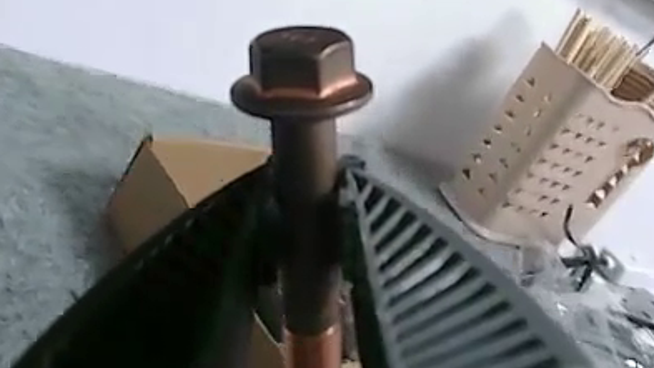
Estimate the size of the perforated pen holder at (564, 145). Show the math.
True size ≈ 15.1 cm
Edges: (500, 240), (606, 90)
Size in pixels = √((606 − 500)² + (240 − 90)²) = 184 px
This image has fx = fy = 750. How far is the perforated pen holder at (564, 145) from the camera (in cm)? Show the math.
Depth = focal length × true size / size in pixels = 750 × 15.1 / 184 = 61.5 cm
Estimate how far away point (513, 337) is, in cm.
9.1
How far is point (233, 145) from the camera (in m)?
0.40
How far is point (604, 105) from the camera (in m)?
0.60
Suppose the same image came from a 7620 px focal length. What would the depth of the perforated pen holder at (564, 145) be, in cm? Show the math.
Depth = focal length × true size / size in pixels = 7620 × 15.1 / 184 = 625.3 cm
